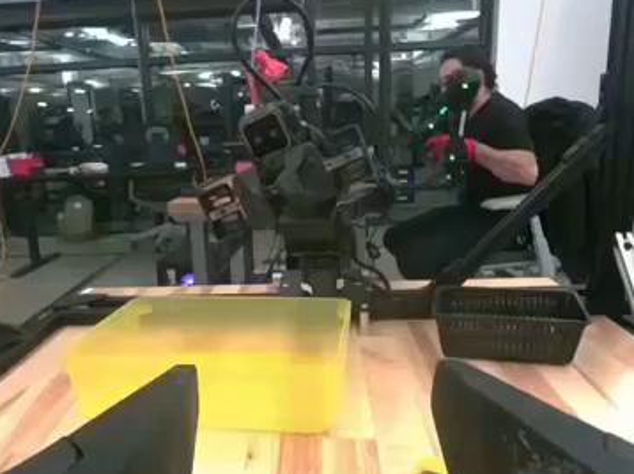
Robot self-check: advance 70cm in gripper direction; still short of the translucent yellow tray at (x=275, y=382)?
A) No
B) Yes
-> A
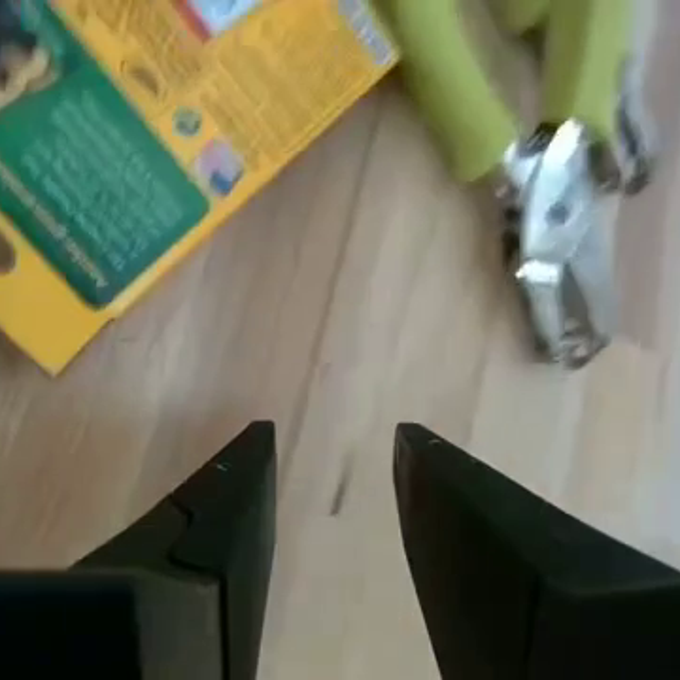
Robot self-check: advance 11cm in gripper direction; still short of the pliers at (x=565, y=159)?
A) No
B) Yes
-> A
